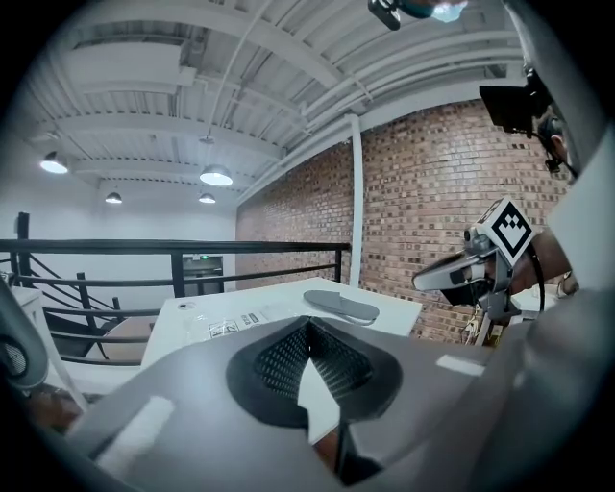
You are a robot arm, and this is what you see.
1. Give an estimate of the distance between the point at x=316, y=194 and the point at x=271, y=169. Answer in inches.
61.3 in
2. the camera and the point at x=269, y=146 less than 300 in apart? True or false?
true
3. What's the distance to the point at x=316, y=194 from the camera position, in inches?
82.4 in
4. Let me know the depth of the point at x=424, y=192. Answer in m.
1.030 m
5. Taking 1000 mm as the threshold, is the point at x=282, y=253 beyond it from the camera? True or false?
true
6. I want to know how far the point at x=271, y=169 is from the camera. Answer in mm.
2939 mm
